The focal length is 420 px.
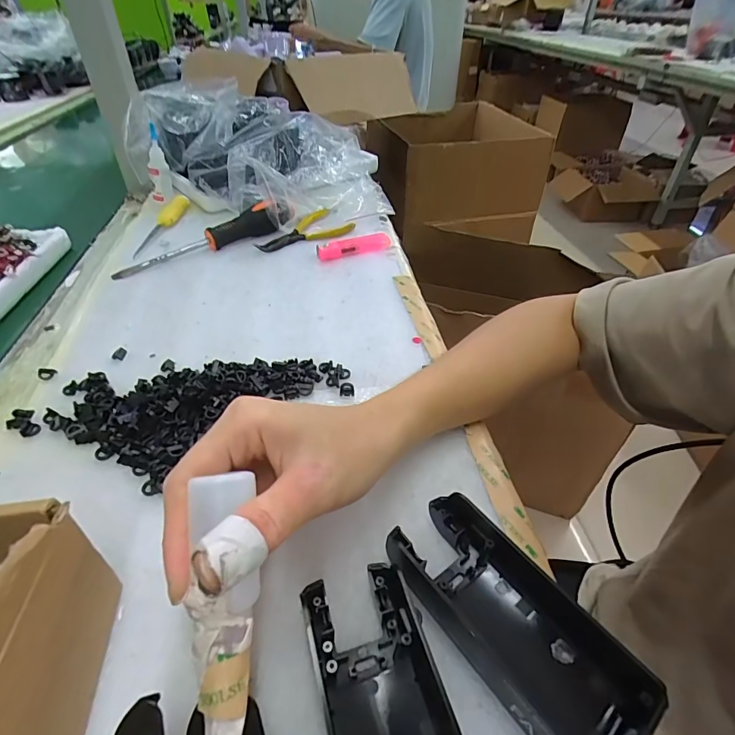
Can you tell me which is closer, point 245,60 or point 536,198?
point 245,60

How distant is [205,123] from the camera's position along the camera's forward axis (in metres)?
0.55

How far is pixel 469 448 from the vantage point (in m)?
0.26

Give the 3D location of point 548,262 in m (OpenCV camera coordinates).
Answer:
(0.421, -0.245, 0.986)

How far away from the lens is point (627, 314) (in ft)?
0.90

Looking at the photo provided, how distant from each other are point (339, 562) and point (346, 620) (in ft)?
0.09

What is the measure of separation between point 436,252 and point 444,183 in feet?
0.84

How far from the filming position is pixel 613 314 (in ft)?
0.93

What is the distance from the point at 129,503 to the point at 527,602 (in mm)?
207

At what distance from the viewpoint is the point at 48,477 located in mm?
240

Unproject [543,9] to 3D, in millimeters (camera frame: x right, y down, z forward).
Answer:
(864, -1756, 2075)

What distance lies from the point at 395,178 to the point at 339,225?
0.73 metres

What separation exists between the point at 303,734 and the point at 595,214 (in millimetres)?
2381

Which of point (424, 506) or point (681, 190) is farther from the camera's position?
point (681, 190)

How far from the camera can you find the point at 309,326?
0.35 meters

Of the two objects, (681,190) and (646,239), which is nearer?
(646,239)

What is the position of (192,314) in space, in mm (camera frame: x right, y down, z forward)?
(-152, -46, 367)

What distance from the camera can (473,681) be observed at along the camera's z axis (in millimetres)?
173

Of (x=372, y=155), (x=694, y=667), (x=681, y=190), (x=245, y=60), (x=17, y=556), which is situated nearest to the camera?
(x=17, y=556)

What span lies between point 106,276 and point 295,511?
370mm

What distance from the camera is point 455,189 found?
1252 mm

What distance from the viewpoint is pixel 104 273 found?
414 millimetres

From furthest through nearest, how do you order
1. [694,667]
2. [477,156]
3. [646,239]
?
[646,239], [477,156], [694,667]
